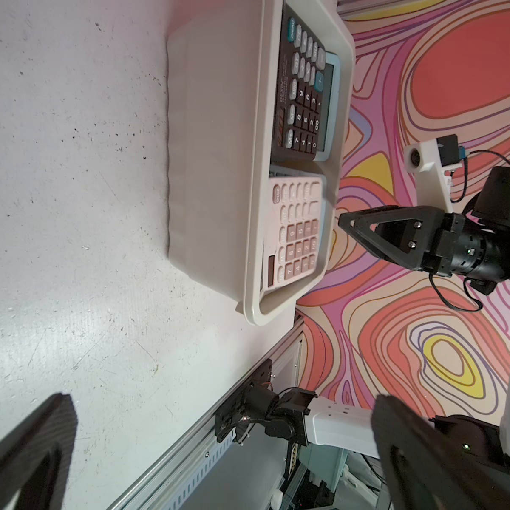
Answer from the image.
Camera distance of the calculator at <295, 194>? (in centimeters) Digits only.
32.2

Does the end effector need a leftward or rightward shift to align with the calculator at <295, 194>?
right

